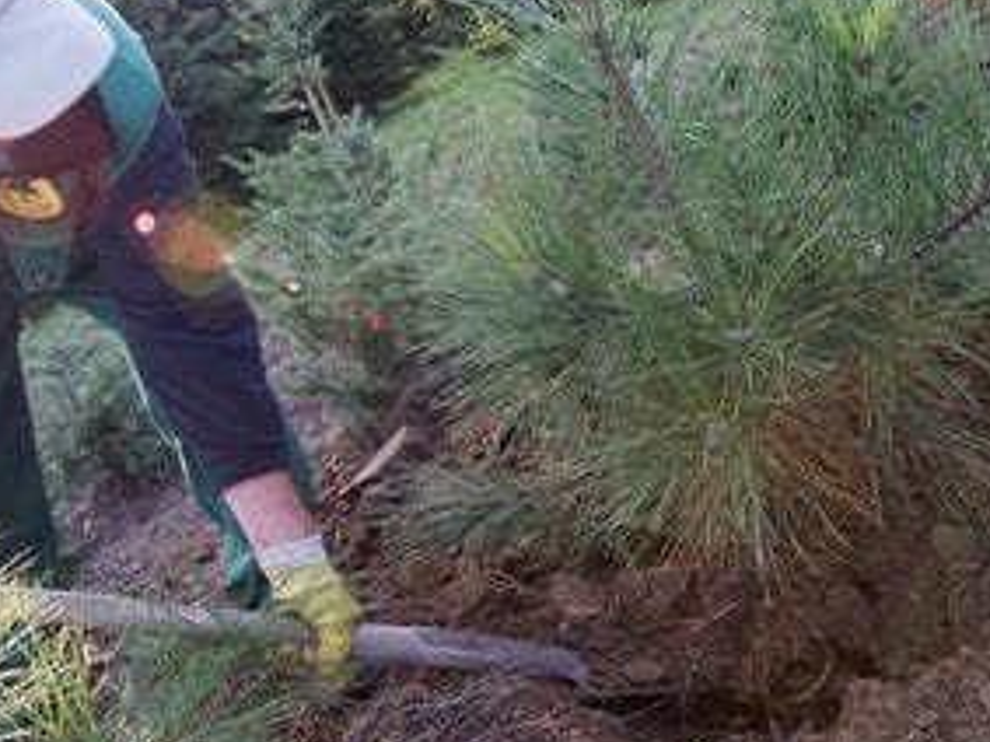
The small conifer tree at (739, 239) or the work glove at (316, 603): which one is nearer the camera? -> The small conifer tree
